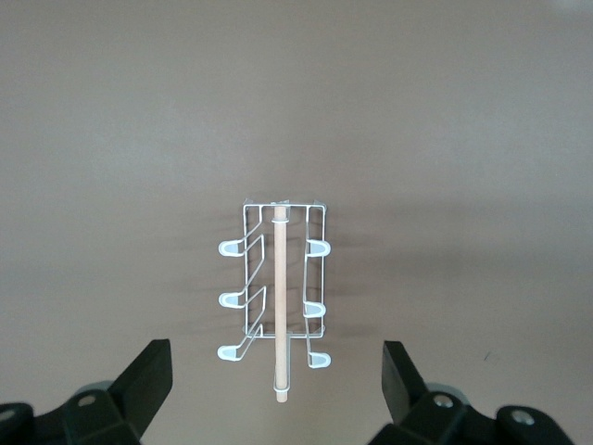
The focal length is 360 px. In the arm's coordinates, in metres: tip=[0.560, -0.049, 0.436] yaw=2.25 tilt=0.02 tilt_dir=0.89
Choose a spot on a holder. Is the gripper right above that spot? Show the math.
Holder: at (250, 278)
Going straight down, the gripper lands at: (292, 236)
Offset right in the image ≈ -0.069 m
Offset up in the image ≈ -0.064 m
Image right, in the arm's axes = (cos(yaw), sin(yaw)) = (cos(2.25), sin(2.25)) = (-0.628, 0.778)
Image up, in the arm's axes = (-sin(yaw), cos(yaw)) = (-0.778, -0.628)
Move = offset right * image right + offset up * image up = -0.069 * (-0.628, 0.778) + (-0.064) * (-0.778, -0.628) = (0.093, -0.013) m
Target = tip + move = (0.560, -0.049) + (0.093, -0.013) = (0.653, -0.062) m
Length of the move = sqrt(0.093^2 + (-0.013)^2) = 0.094 m
Lined up (within 0.02 m)? 0.094 >= 0.02, so no
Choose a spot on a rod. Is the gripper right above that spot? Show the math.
Rod: at (280, 306)
Going straight down, the gripper lands at: (292, 236)
Offset right in the image ≈ -0.013 m
Offset up in the image ≈ -0.063 m
Image right, in the arm's axes = (cos(yaw), sin(yaw)) = (cos(2.25), sin(2.25)) = (-0.628, 0.778)
Image up, in the arm's axes = (-sin(yaw), cos(yaw)) = (-0.778, -0.628)
Move = offset right * image right + offset up * image up = -0.013 * (-0.628, 0.778) + (-0.063) * (-0.778, -0.628) = (0.057, 0.029) m
Target = tip + move = (0.560, -0.049) + (0.057, 0.029) = (0.617, -0.020) m
Length of the move = sqrt(0.057^2 + 0.029^2) = 0.064 m
Lined up (within 0.02 m)? 0.064 >= 0.02, so no
